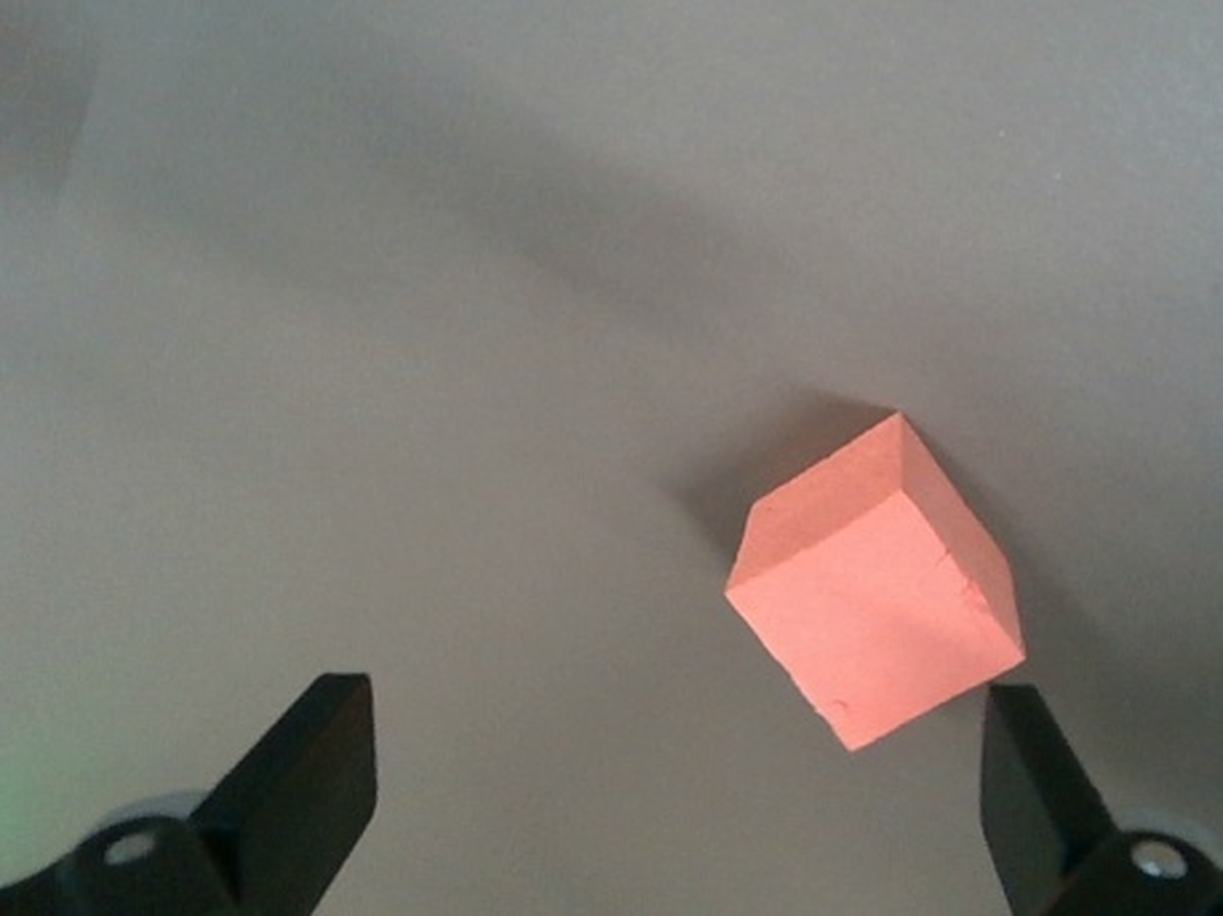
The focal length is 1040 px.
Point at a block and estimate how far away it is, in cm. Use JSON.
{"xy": [871, 580], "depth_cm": 27.9}
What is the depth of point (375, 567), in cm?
37.0
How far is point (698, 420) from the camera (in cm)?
33.6
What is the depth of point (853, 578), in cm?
27.9
